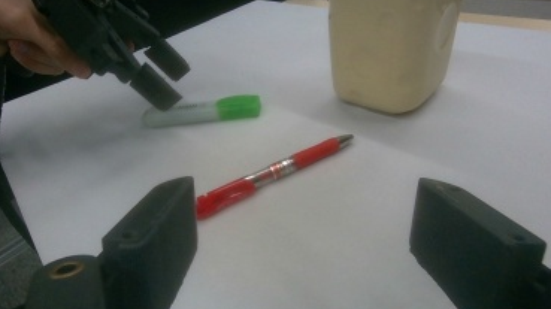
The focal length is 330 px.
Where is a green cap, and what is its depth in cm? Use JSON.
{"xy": [241, 106], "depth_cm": 31.5}
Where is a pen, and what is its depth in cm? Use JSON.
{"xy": [227, 194], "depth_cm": 22.7}
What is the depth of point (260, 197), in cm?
23.2
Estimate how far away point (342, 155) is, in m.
0.252
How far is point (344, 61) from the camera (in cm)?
27.3
